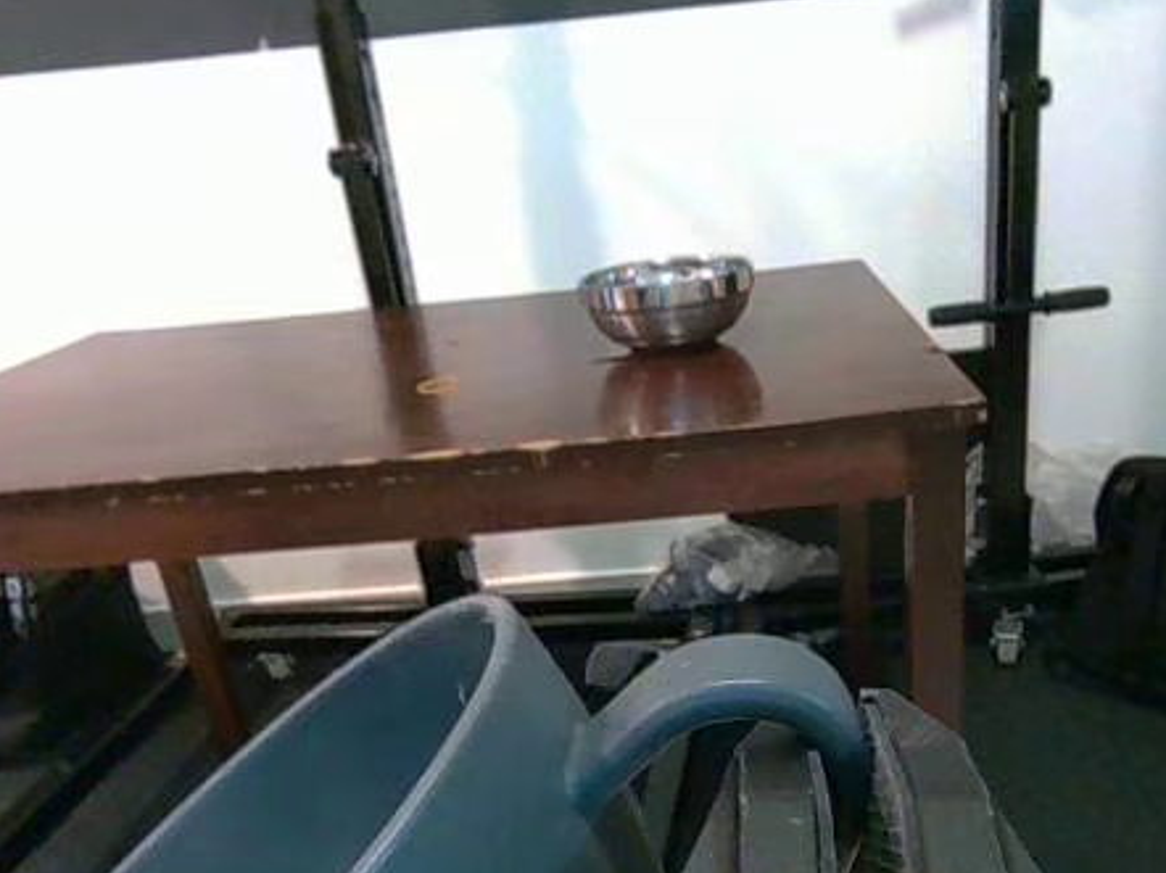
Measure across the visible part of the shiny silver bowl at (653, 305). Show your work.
Actual size ≈ 14.0 cm
Edges: (589, 312), (749, 295)
Apparent size = √((749 − 589)² + (312 − 295)²) = 161 px
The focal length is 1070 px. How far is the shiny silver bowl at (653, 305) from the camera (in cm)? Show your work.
Depth = focal length × actual size / apparent size = 1070 × 14.0 / 161 = 93.0 cm
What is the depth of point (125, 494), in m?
0.76
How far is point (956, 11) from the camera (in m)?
1.48
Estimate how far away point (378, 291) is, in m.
1.45
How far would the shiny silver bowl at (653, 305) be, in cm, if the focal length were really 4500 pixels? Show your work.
Depth = focal length × actual size / apparent size = 4500 × 14.0 / 161 = 391.3 cm
